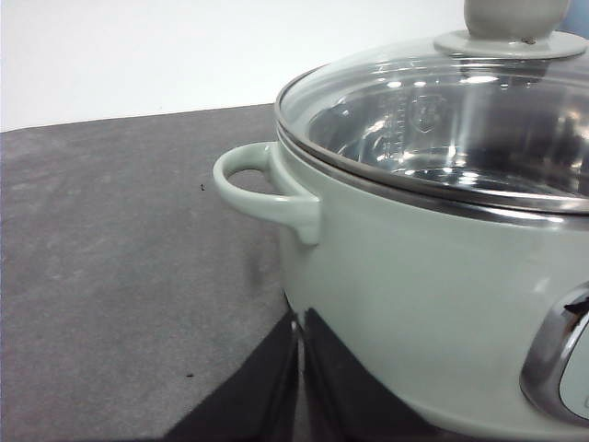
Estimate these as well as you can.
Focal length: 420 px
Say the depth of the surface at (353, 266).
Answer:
Around 178 mm
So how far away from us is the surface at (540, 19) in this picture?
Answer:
Around 188 mm
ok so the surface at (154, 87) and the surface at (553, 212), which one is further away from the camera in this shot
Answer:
The surface at (154, 87)
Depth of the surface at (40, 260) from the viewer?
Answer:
Around 364 mm
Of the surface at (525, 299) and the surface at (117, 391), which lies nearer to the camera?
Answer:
The surface at (525, 299)
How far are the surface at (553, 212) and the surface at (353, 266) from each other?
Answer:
Around 77 mm
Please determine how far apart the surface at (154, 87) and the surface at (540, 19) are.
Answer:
Around 610 mm
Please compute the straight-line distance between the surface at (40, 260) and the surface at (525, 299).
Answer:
Around 377 mm
